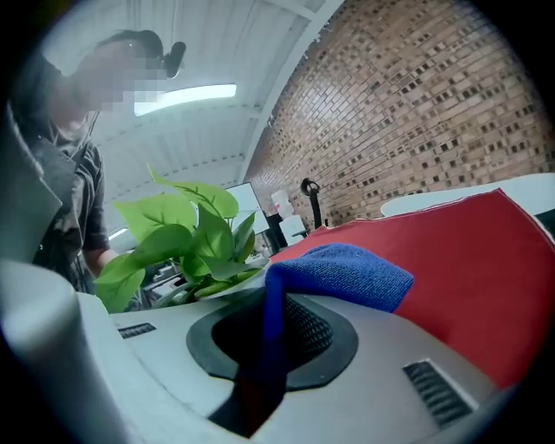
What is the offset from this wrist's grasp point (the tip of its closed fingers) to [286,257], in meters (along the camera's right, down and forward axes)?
(0.043, 0.072, 0.363)

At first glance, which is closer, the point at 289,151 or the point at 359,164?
the point at 359,164

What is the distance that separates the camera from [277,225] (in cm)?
264.0

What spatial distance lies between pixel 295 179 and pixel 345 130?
1.079 metres

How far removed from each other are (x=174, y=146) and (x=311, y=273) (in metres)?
3.233

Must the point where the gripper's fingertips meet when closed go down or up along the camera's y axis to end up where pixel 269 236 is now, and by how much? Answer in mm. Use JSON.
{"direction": "down", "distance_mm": 215}

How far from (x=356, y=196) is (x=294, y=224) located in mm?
1049

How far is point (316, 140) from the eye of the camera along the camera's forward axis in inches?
56.07

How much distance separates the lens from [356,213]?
4.509 ft

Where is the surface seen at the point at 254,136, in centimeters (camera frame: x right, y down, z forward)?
(-48.7, -188.9, 253.5)

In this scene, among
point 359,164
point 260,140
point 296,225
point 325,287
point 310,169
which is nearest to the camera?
point 325,287

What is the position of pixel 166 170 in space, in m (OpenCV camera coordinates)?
(-2.638, -1.266, 2.476)

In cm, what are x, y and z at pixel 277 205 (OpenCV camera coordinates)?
(1.8, -29.2, 221.5)

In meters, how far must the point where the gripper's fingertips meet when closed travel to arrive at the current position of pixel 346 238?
0.336

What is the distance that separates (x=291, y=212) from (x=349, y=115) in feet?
5.166

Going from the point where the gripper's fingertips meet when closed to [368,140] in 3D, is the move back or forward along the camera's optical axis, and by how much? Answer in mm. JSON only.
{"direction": "forward", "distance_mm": 844}

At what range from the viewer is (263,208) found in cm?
360.8

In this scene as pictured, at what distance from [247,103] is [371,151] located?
228.0 cm

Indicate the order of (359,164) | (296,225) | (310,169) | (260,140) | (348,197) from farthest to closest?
(260,140) → (296,225) → (310,169) → (348,197) → (359,164)

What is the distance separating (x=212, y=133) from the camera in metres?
2.244

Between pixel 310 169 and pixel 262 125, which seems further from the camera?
pixel 262 125

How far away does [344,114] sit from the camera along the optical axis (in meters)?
1.003

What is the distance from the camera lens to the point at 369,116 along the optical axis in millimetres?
825

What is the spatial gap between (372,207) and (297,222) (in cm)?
114.4

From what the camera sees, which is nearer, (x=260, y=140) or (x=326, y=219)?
(x=326, y=219)

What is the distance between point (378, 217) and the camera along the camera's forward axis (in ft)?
3.807

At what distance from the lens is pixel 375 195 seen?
3.655ft
